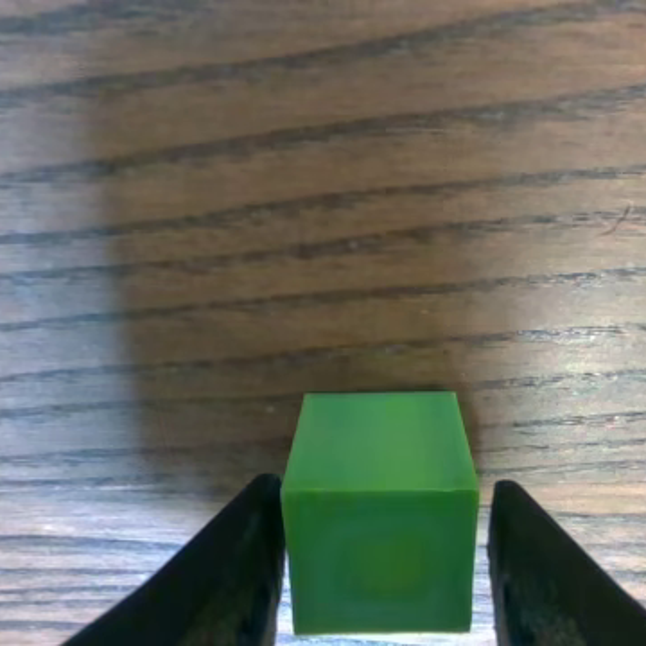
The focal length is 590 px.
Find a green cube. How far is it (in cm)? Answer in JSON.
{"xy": [379, 487], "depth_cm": 7.8}
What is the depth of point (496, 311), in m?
0.100
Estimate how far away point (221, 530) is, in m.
0.072
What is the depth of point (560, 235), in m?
0.095
